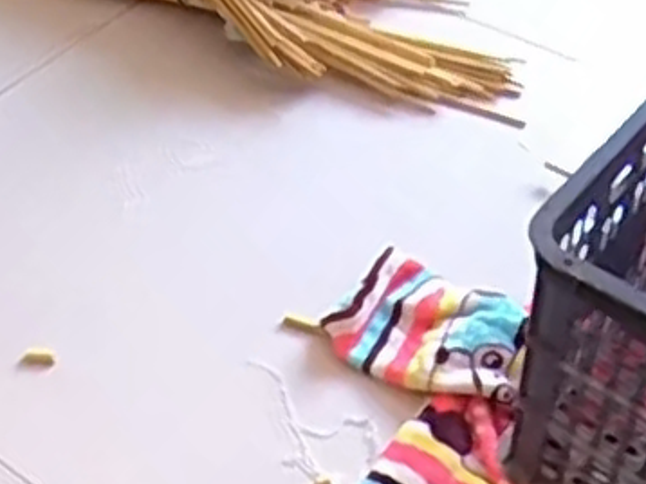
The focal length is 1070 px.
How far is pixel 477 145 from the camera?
3.807 feet

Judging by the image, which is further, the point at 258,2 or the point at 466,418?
the point at 258,2

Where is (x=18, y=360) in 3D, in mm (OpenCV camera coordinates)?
(-277, 107, 988)

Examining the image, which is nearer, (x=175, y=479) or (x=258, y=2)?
(x=175, y=479)

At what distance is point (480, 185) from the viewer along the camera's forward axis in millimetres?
1146

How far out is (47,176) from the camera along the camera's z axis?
1.179m

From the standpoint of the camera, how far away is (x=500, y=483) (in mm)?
878

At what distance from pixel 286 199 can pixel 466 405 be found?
0.336 m

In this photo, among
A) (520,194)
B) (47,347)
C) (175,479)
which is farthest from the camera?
(520,194)

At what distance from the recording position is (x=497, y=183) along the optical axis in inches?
44.97

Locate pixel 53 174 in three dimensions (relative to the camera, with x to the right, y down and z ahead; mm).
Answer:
(-297, -75, 1182)

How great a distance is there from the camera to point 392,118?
1.185 metres

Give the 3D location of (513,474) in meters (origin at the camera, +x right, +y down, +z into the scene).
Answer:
(0.154, 0.187, 0.874)

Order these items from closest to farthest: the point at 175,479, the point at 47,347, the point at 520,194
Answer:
the point at 175,479
the point at 47,347
the point at 520,194

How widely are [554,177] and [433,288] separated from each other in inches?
8.29

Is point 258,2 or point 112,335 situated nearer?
point 112,335

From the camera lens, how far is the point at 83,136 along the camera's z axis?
3.934 ft

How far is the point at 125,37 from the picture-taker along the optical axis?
135.0 cm

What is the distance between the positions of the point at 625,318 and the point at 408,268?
1.175 ft

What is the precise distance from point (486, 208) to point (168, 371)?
37.8 cm

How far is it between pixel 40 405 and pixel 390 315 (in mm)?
323

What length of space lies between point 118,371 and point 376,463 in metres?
0.257

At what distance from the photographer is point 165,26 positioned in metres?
1.321
